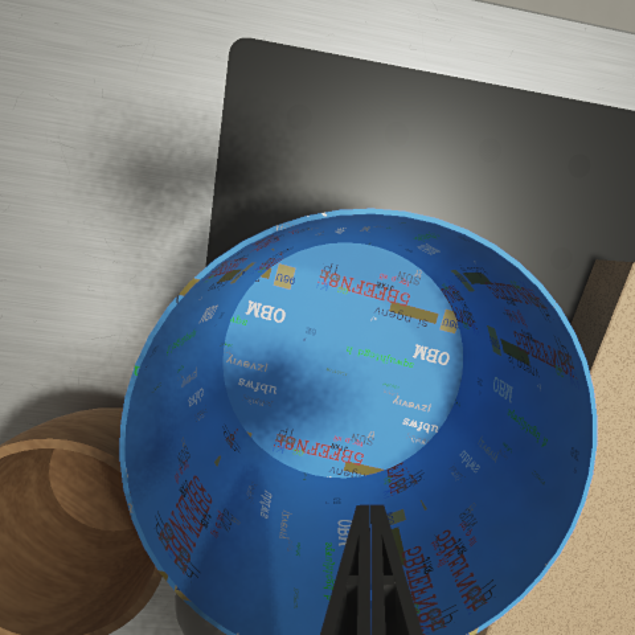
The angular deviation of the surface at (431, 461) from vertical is 9 degrees.
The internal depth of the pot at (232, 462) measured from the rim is 5.1 in.
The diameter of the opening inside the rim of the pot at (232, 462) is 6.1 in.
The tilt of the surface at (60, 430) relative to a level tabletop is 88 degrees.
